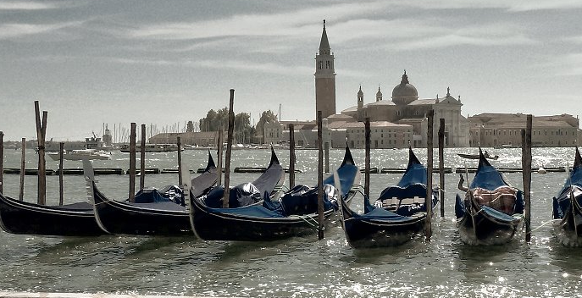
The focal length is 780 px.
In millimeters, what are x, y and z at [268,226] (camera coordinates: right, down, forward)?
(-330, 1179, 12002)

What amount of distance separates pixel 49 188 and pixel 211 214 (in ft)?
74.0

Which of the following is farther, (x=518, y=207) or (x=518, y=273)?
(x=518, y=207)

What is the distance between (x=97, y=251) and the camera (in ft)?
37.9

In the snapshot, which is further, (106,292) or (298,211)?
(298,211)

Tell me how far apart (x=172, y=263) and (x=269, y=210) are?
2612 millimetres

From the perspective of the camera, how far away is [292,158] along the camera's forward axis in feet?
58.2

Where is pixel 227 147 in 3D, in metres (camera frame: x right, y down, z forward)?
(-1.09, -0.02, 13.55)

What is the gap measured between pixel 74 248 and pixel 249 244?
261 centimetres

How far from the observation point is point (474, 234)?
11.2 metres

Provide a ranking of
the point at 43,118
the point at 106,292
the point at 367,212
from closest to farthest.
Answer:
the point at 106,292, the point at 367,212, the point at 43,118

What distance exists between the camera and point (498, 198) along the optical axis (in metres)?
13.0

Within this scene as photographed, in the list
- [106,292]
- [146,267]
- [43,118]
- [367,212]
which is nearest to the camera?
[106,292]

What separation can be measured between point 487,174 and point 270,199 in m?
4.10

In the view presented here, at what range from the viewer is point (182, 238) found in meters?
12.5

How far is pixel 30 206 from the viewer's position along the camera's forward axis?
12.3 m

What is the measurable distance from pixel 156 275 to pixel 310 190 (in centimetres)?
501

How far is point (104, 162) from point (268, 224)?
192 ft

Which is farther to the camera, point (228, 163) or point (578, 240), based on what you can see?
point (228, 163)

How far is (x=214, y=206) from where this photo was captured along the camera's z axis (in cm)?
1444

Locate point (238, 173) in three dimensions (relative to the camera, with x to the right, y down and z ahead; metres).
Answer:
(-2.69, 1.24, 40.58)

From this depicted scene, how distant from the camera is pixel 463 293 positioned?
8.04m

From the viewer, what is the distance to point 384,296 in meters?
7.79
